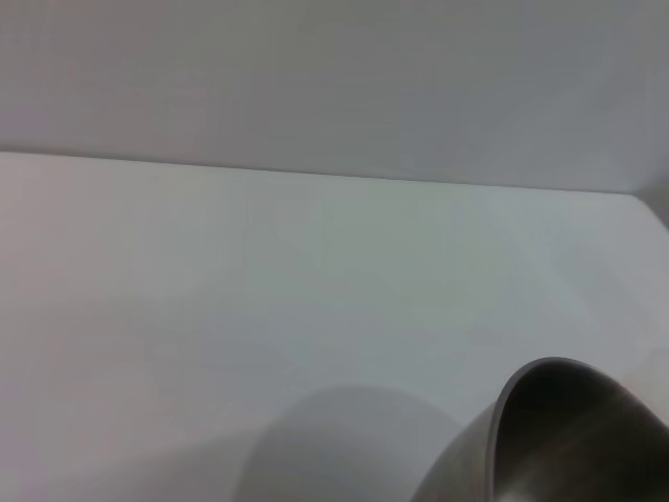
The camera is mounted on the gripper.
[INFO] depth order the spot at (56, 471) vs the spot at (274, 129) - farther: spot at (274, 129)
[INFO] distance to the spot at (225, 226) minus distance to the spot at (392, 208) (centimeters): -10.6
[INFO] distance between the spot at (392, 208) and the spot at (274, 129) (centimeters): 12.9
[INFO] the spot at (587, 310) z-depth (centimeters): 53.2
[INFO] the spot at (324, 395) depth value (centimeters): 35.4
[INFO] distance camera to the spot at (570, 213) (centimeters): 64.1
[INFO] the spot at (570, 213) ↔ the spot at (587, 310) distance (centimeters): 14.2
